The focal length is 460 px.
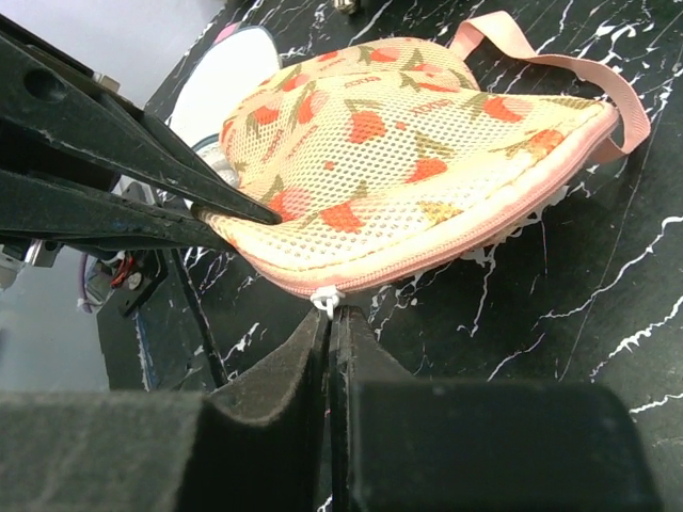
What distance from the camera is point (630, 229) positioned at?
21.7 centimetres

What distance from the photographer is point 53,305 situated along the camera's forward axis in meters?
0.613

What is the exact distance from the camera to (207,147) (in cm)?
37.0

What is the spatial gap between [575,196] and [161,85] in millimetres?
638

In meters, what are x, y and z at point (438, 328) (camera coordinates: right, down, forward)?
(0.055, 0.041, 0.259)

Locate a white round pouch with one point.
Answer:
(225, 75)

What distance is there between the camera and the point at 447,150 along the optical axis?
18.5 cm

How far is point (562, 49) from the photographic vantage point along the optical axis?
28.2 centimetres

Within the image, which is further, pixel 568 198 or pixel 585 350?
pixel 568 198

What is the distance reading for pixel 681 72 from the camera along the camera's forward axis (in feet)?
0.759

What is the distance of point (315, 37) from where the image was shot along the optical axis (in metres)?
0.476

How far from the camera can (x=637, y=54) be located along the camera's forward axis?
25.0cm

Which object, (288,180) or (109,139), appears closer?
(109,139)

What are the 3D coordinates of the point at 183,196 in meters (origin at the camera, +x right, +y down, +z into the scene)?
(-0.052, -0.019, 0.155)

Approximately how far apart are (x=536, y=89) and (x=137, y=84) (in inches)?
25.76

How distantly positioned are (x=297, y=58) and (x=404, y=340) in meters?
0.341

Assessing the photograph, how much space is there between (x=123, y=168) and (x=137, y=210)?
14 millimetres

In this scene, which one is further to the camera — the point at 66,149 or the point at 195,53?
the point at 195,53
